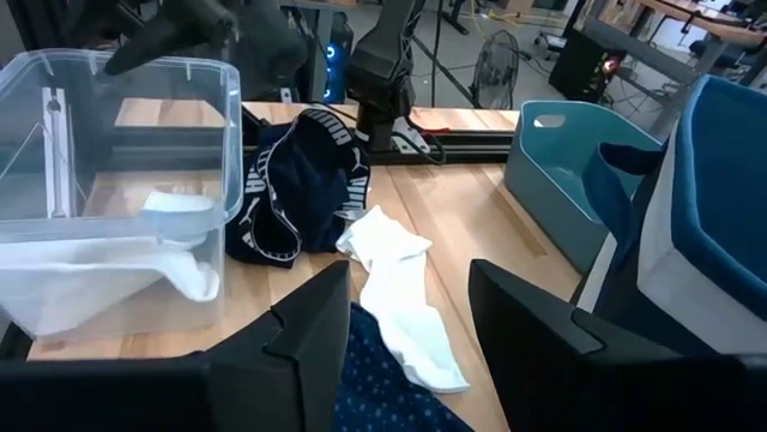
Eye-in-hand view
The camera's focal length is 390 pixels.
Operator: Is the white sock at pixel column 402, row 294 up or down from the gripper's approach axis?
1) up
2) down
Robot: 2) down
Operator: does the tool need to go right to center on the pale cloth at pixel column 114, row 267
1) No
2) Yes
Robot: 1) No
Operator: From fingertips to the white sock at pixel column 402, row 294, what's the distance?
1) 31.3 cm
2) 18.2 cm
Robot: 1) 31.3 cm
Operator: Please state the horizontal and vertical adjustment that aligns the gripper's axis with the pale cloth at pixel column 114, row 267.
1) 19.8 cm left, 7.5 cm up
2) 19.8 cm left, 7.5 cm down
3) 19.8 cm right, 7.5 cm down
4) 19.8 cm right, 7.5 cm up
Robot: 2) 19.8 cm left, 7.5 cm down
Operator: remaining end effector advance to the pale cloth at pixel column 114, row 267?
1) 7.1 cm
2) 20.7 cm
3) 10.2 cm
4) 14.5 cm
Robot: 4) 14.5 cm
